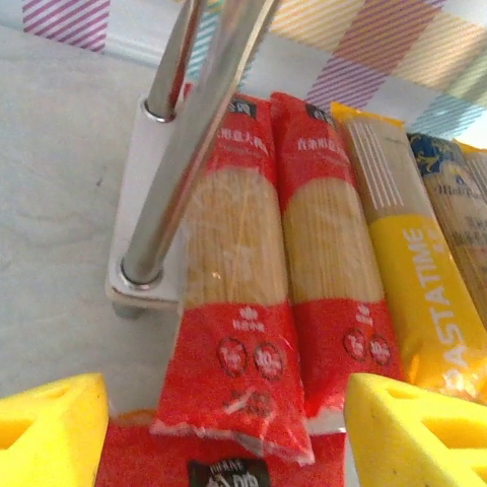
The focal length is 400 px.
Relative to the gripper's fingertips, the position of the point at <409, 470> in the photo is lower.
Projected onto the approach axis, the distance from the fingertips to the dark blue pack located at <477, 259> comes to 247 millimeters.
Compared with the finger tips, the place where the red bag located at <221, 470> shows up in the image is lower.
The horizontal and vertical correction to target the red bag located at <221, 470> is 2 millimeters left and 123 millimeters down.
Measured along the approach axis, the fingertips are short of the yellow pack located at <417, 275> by 198 millimeters.
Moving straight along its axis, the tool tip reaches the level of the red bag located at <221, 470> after 65 millimeters.
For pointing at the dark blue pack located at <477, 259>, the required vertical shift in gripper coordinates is down.
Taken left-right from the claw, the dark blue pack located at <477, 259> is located 229 millimeters right.
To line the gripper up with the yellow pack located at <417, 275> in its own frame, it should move 151 millimeters right and 84 millimeters down.
